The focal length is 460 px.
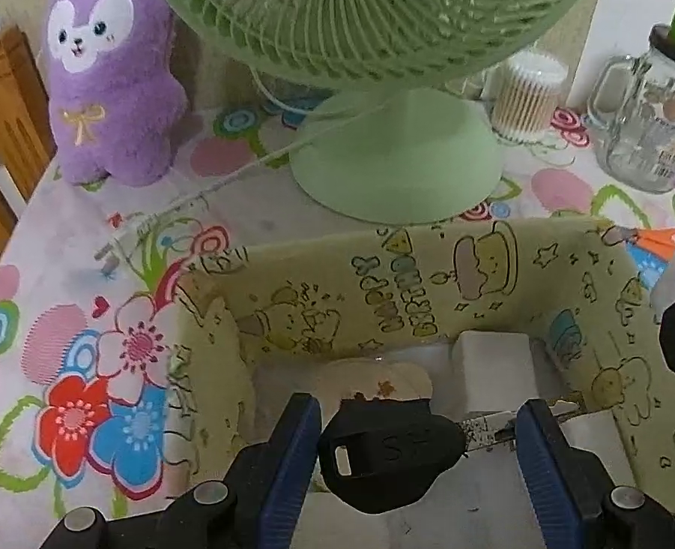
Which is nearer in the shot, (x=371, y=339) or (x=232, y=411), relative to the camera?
(x=232, y=411)

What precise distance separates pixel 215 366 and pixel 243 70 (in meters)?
0.33

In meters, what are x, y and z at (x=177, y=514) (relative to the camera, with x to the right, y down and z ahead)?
(-0.030, 0.042, 0.071)

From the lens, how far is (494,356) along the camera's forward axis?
22.3cm

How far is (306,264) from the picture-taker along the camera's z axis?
0.19 meters

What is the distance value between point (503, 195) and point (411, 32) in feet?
0.64

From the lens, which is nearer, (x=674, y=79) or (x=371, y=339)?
(x=371, y=339)

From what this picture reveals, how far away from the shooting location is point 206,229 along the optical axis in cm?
33.7

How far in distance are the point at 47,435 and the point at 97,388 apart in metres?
0.05

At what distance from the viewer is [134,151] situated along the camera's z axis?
34.9cm

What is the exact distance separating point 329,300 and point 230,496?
137 mm

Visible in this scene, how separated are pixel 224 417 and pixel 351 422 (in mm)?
83

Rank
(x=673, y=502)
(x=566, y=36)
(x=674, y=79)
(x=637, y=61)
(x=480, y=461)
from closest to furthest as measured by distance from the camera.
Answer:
(x=673, y=502) < (x=480, y=461) < (x=674, y=79) < (x=637, y=61) < (x=566, y=36)

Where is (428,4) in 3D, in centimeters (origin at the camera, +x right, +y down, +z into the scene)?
(3.4, -11.5, 16.9)

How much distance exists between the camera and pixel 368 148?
1.146ft

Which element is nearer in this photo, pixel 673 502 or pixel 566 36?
pixel 673 502

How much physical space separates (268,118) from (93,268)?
21.2cm

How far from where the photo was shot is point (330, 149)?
14.06 inches

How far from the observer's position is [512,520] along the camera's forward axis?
0.643 feet

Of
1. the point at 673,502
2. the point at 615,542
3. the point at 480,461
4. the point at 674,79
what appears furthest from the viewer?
the point at 674,79

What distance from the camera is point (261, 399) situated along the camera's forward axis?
0.24m

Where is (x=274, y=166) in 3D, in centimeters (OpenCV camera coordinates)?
(-5.4, -8.9, 37.7)

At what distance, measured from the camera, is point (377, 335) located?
0.23 m
